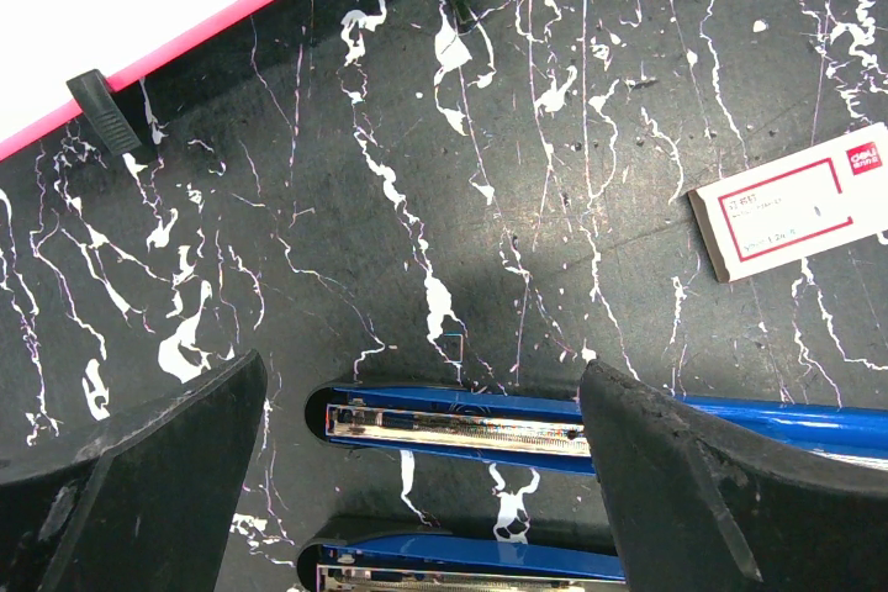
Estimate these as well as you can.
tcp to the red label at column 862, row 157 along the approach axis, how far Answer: 8.3 centimetres
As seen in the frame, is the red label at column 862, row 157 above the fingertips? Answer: yes
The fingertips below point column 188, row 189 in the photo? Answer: yes
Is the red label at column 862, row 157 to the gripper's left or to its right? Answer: right
